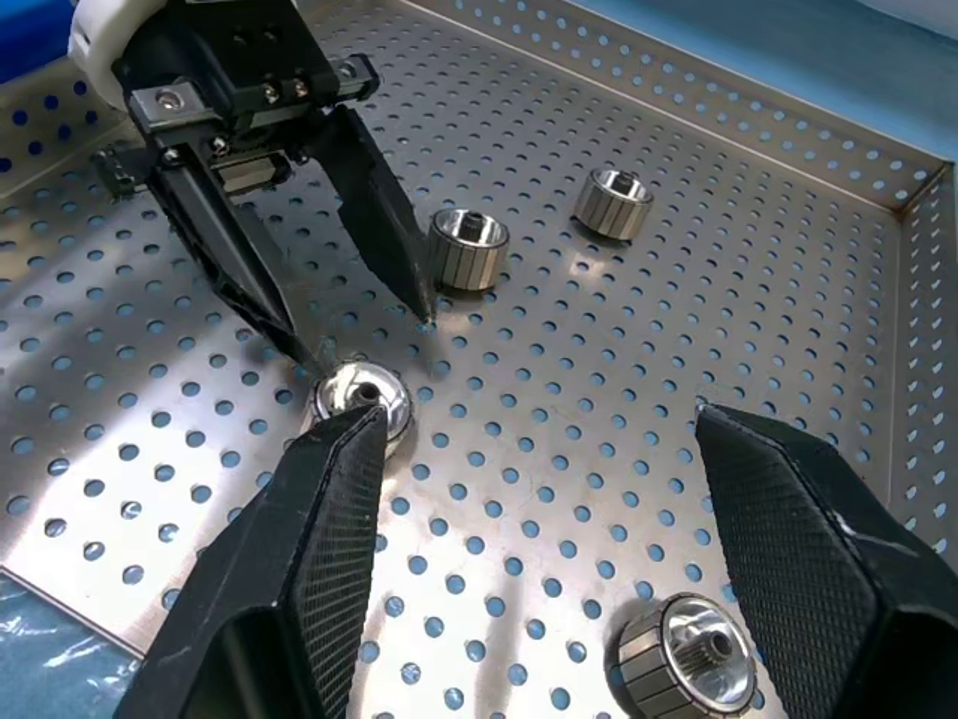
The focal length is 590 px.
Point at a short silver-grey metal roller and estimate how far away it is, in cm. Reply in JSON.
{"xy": [614, 205], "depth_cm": 28.3}
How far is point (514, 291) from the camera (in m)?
0.274
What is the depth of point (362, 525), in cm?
8.9
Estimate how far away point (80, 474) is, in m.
0.188
